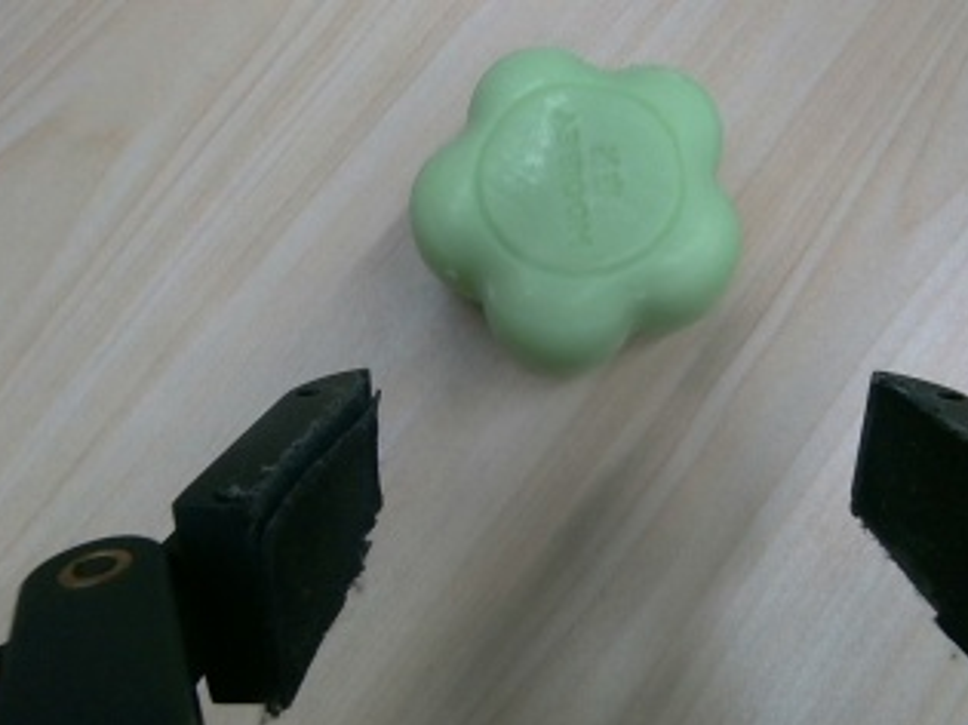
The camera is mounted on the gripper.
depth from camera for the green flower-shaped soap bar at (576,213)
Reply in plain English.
In camera coordinates, the green flower-shaped soap bar at (576,213) has a depth of 122mm.
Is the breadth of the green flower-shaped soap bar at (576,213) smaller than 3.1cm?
no
